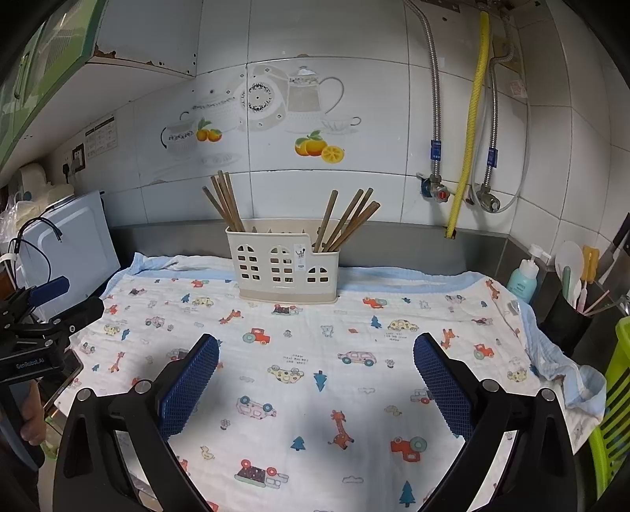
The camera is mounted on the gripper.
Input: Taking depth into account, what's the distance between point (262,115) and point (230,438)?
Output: 21.6 inches
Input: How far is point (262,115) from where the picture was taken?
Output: 16.4 inches
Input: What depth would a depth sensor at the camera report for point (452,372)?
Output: 2.9 inches
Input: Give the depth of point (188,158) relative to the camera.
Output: 18.3 inches
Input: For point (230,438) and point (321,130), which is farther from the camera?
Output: point (321,130)
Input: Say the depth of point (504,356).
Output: 11.8 inches
